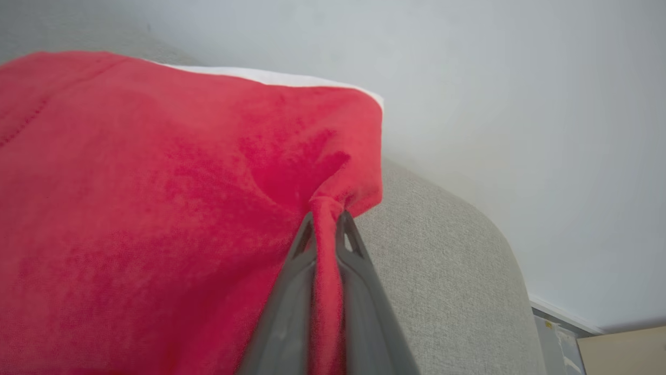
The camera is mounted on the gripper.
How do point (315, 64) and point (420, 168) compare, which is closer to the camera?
Point (315, 64).
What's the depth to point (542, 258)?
20.5 in.
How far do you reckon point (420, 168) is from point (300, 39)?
9.8 in.
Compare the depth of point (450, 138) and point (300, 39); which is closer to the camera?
Point (300, 39).
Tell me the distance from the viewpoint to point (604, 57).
10.9 in.
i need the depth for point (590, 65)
11.2 in.
